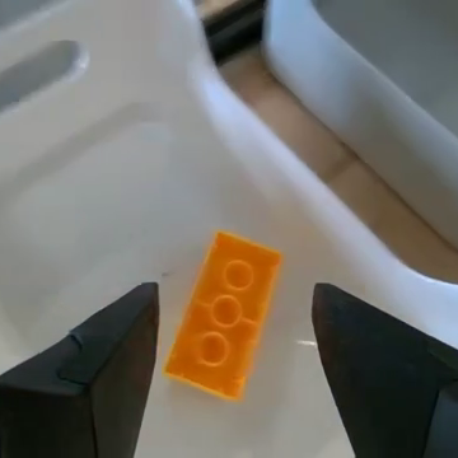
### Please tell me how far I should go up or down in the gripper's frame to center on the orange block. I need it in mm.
34 down

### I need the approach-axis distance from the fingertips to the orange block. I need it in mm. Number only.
51

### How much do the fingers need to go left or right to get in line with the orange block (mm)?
2 left

